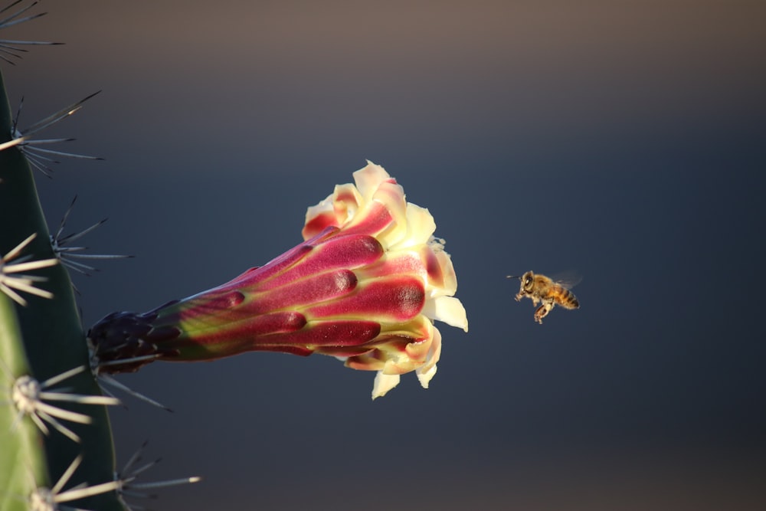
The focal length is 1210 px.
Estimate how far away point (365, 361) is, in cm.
24.4
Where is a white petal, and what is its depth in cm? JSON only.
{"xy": [417, 226], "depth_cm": 23.8}
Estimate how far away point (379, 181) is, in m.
0.244
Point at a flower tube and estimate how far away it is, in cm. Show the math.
Position in the image: (315, 297)
Edges: (94, 352), (450, 260)
Size in the image = √((450 − 94)² + (352 − 260)²) = 368 px
Actual size ≈ 7.1 cm
Distance = focal length × actual size / size in the image = 1210 × 7.1 / 368 = 23.3 cm
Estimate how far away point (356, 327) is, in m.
0.232
